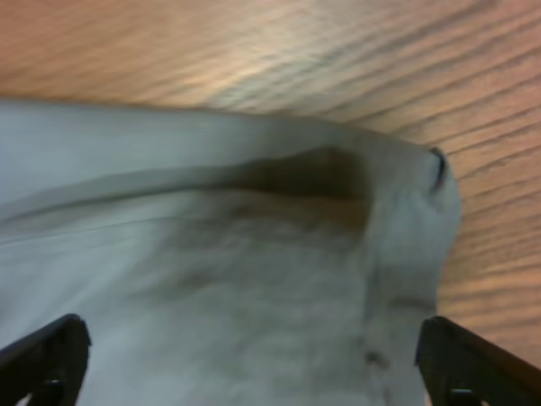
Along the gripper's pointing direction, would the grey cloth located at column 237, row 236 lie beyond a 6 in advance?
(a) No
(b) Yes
a
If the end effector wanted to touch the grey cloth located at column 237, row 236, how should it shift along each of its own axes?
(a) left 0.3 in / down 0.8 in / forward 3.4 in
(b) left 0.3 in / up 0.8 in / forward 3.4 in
a
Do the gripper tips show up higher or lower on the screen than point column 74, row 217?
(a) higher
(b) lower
b
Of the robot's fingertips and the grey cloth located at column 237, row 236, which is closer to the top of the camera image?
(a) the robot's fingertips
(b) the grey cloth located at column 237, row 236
b
